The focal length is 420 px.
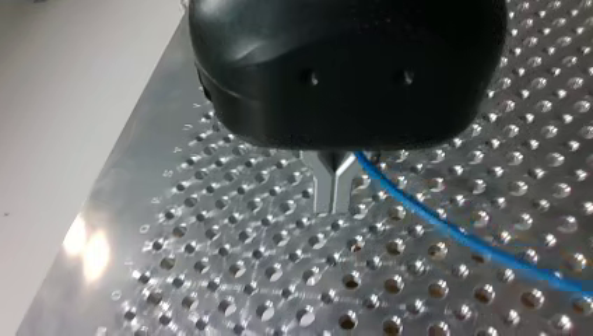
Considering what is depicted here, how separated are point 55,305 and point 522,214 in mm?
248

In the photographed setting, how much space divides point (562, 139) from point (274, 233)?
0.166m

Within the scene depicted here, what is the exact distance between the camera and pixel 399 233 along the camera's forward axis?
0.719ft

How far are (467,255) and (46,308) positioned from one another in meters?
0.221

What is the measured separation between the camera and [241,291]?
215 mm

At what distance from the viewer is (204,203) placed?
0.252m

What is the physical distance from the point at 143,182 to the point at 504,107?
22.6cm

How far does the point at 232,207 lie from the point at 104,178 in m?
0.096

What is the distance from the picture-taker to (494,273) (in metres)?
0.199

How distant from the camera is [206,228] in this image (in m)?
0.242

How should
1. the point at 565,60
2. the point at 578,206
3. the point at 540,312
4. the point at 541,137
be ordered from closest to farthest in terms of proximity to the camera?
the point at 540,312 < the point at 578,206 < the point at 541,137 < the point at 565,60

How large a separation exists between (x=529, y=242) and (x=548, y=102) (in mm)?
95

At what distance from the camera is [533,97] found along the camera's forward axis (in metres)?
0.255

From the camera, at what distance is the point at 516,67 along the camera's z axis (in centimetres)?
27.1

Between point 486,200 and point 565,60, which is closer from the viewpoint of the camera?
point 486,200

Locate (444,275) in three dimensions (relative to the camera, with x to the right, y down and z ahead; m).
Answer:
(0.068, 0.045, 0.203)

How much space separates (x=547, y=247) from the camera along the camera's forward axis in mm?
202

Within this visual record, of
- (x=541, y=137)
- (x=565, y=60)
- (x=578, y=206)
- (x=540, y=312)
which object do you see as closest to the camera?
(x=540, y=312)

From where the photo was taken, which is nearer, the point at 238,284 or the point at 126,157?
the point at 238,284

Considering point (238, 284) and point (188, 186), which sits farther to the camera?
point (188, 186)

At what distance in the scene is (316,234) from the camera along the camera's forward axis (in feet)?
0.746

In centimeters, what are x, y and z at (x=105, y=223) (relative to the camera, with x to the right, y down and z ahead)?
(-11.7, 2.5, 25.6)

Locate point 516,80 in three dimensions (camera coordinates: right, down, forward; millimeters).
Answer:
(134, -62, 265)
